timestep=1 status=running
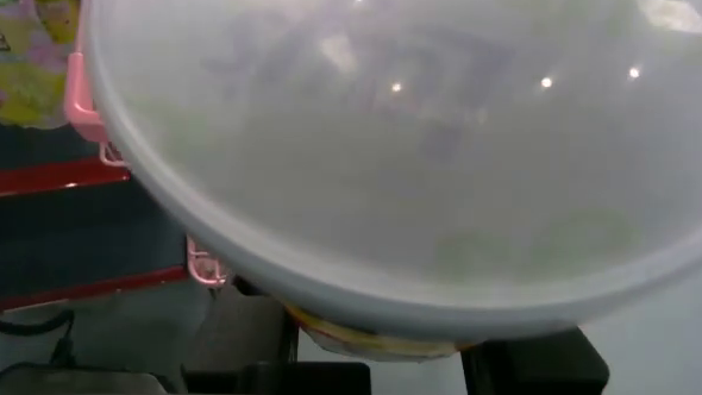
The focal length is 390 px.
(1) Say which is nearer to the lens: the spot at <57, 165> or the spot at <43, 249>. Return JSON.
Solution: {"value": "spot at <57, 165>"}
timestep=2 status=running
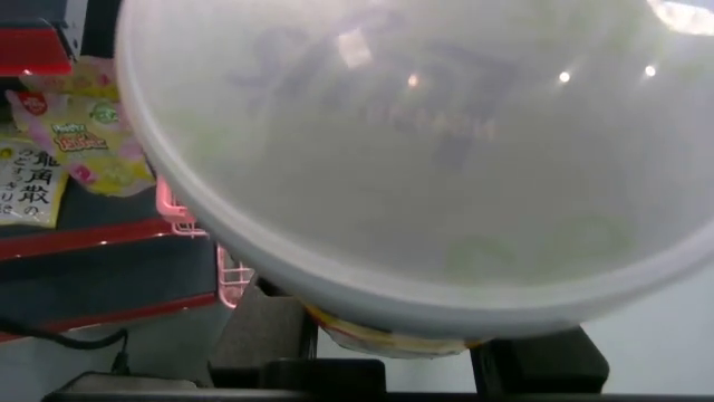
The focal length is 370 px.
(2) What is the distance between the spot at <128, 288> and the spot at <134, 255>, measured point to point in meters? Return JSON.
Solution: {"value_m": 0.094}
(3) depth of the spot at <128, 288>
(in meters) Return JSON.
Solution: {"value_m": 1.009}
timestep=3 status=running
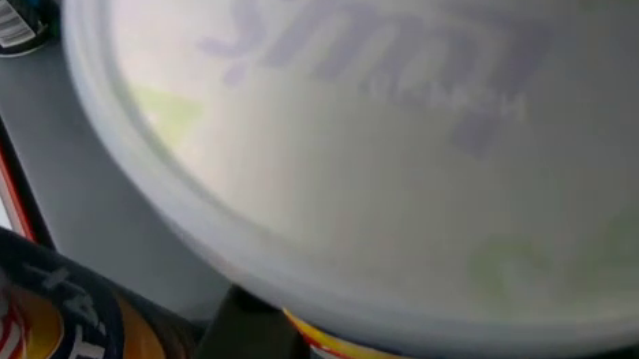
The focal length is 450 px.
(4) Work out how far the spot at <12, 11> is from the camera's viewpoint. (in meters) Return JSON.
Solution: {"value_m": 0.350}
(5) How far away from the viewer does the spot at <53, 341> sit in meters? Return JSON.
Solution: {"value_m": 0.113}
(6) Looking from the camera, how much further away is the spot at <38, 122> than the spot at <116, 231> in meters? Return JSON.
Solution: {"value_m": 0.051}
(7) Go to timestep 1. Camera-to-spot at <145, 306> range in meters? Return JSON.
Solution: {"value_m": 0.930}
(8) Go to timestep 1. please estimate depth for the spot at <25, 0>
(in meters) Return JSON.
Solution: {"value_m": 0.400}
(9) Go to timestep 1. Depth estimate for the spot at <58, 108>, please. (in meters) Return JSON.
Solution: {"value_m": 0.510}
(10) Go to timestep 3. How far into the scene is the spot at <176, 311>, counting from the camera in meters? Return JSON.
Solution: {"value_m": 0.254}
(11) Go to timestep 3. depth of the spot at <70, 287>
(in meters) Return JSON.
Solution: {"value_m": 0.131}
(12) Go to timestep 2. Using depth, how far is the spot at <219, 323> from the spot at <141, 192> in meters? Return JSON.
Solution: {"value_m": 0.553}
